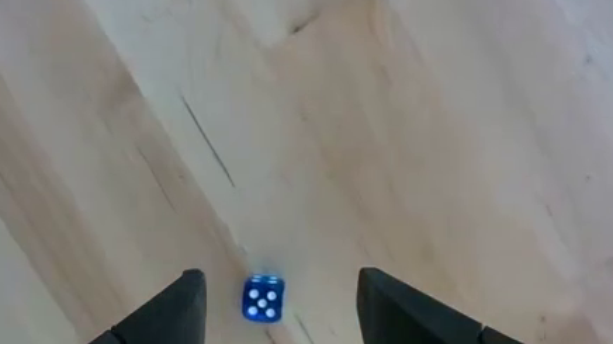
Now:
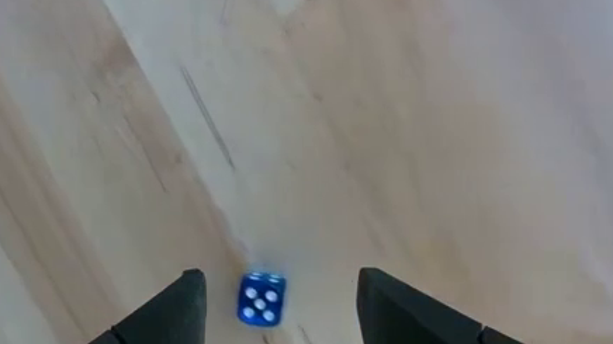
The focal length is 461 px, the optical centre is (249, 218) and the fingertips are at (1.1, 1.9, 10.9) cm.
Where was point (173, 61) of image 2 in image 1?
[174, 91]
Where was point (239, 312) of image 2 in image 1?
[244, 310]
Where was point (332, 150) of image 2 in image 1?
[319, 164]
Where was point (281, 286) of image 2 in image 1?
[279, 286]
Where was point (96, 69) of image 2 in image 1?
[106, 102]
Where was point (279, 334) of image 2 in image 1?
[280, 329]
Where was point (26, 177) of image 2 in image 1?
[46, 198]
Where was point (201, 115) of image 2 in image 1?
[202, 138]
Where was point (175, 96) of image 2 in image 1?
[176, 121]
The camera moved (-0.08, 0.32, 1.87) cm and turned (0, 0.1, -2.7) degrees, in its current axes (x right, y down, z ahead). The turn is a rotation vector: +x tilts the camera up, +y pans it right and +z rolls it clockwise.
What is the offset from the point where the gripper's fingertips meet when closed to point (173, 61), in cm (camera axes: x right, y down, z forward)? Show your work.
In image 1: (174, 91)
Lens distortion: small
Corrected for the turn = (174, 91) rotated by (0, -0.1, 2.7) degrees = (179, 88)
Parallax in y = 88 - 61 = 27 px
Pixels from centre = 88 - 218 = -130 px
Depth = (focal length × move down - pixels from centre × move ahead) / parallax = (461 × 0.32 - (-130) × 1.87) / 27 = (147.52 - (-243.1)) / 27 = 390.62 / 27 = 14.5 cm
Right of the camera = (x - centre x) × depth / focal length = (173 - 249) × 14.5 / 461 = -2.4 cm
Down from the camera = (y - centre y) × depth / focal length = (61 - 218) × 14.5 / 461 = -4.9 cm
Offset = (right, down, depth) - fingertips = (-2.4, -4.9, 14.5) - (1.1, 1.9, 10.9) = (-3.5, -6.8, 3.6) cm
Between the fingers? no
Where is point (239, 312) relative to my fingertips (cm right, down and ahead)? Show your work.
In image 1: (244, 310)
Lens distortion: small
Corrected for the turn = (244, 310) rotated by (0, -0.1, 2.7) degrees = (239, 310)
Parallax in y = 310 - 312 = -2 px, too small to triangulate
Depth by eye ≈ 13.8 cm
Right of the camera = (x - centre x) × depth / focal length = (239 - 249) × 13.8 / 461 = -0.3 cm
Down from the camera = (y - centre y) × depth / focal length = (312 - 218) × 13.8 / 461 = 2.8 cm
Offset = (right, down, depth) - fingertips = (-0.3, 2.8, 13.8) - (1.1, 1.9, 10.9) = (-1.4, 0.9, 2.9) cm
Between the fingers? no
